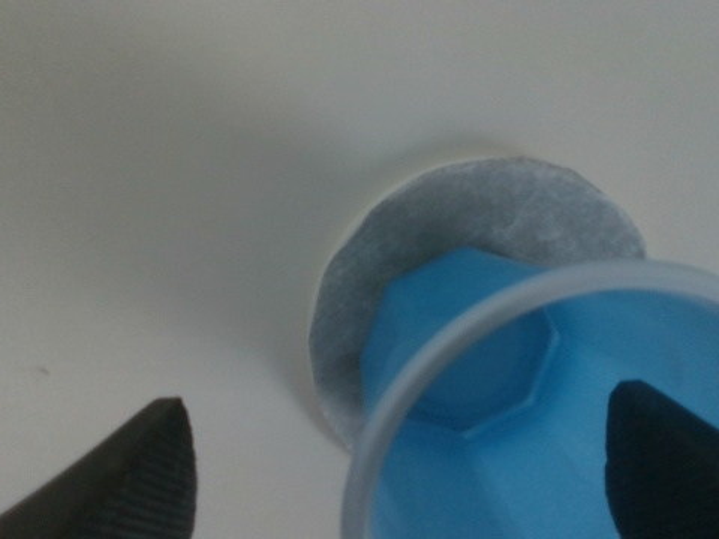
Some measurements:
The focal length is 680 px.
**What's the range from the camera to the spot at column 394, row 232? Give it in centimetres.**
about 15.8 cm

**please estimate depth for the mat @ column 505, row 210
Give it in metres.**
about 0.162 m

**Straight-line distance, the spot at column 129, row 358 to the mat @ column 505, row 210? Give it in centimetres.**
about 9.5 cm

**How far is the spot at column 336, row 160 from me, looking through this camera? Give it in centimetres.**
about 15.7 cm

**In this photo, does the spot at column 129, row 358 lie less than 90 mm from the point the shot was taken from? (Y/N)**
N

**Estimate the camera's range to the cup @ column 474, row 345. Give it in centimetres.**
about 16.7 cm

